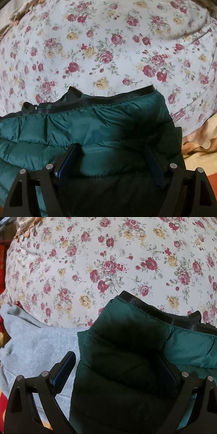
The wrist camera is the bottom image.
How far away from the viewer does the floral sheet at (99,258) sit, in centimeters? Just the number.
17.4

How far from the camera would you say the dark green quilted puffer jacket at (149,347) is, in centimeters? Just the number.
10.8

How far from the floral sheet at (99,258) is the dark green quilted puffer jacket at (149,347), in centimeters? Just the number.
18.2

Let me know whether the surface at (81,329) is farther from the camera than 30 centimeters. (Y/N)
N

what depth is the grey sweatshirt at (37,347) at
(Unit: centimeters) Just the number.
17.2

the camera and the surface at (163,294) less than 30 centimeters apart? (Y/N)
Y

